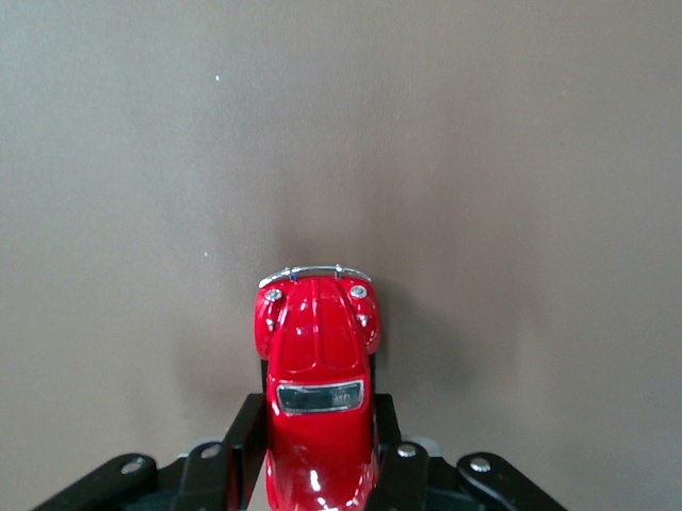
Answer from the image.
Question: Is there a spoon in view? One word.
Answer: No

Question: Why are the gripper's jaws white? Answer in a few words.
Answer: They're black, not white.

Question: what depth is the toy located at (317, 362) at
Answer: 13.5 centimeters

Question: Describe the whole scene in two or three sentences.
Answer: A black gripper holds a shiny red toy car between its two jaws. The car has a silver bumper, round headlights and a dark windshield. Behind it is a plain greyish-brown surface with soft shadows.

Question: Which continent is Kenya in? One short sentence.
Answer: Kenya is in Africa.

